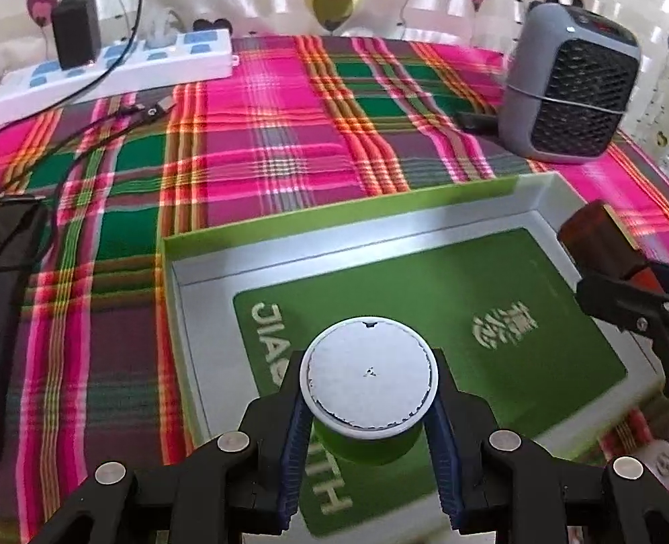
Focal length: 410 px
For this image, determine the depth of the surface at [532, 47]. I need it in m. Around 0.237 m.
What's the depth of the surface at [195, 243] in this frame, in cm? I'd say 18.1 cm.
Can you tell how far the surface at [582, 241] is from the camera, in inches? The camera is 6.2 in from the surface at [582, 241].
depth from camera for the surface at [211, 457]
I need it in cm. Somewhere near 7.3 cm.
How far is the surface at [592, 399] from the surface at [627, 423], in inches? About 1.1 in.
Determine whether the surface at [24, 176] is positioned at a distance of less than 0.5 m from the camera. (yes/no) yes
